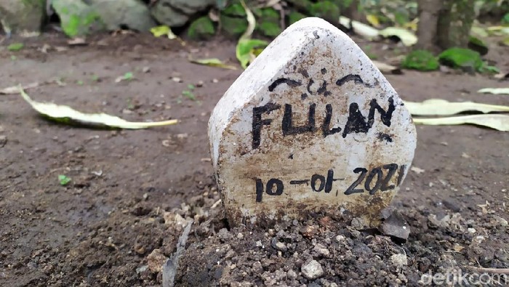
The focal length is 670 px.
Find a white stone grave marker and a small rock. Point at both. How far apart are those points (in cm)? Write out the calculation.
White stone grave marker: pixel (310, 132), depth ≈ 62.6 cm
Small rock: pixel (396, 227), depth ≈ 64.8 cm
Gap across the image ≈ 12.4 cm
Depth gap = 64.8 - 62.6 = 2.2 cm
Straight-line distance = sqrt(gap across the image^2 + depth gap^2) = sqrt(12.4^2 + 2.2^2) = 12.6 cm
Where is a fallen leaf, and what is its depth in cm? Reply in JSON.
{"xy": [86, 117], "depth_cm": 93.6}
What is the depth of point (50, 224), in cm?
71.1
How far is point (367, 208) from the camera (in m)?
0.663
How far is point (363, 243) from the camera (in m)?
0.622
